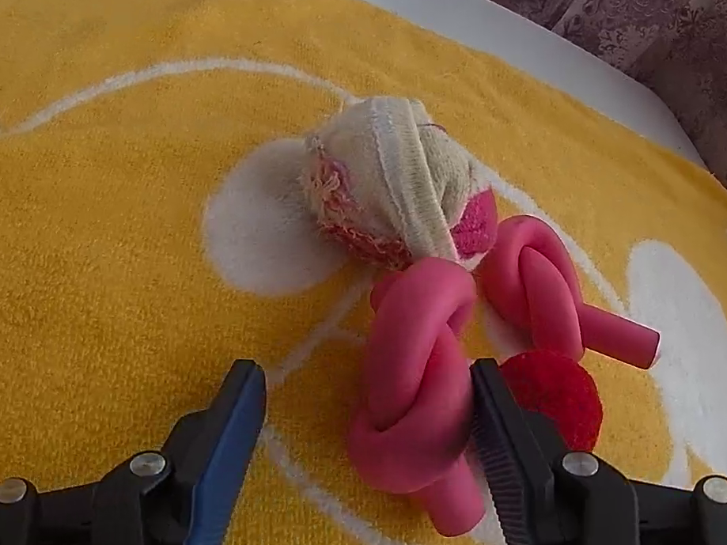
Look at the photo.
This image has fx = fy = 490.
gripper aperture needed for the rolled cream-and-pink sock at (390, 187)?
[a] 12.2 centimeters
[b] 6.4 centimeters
b
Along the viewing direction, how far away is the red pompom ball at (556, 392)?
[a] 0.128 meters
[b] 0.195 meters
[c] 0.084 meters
a
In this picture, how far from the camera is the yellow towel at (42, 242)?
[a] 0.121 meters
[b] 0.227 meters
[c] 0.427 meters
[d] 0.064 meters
a
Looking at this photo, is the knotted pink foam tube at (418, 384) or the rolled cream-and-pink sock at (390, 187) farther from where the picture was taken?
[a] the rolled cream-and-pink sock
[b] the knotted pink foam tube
a
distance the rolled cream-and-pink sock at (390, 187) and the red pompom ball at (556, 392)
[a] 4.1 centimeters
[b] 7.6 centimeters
b
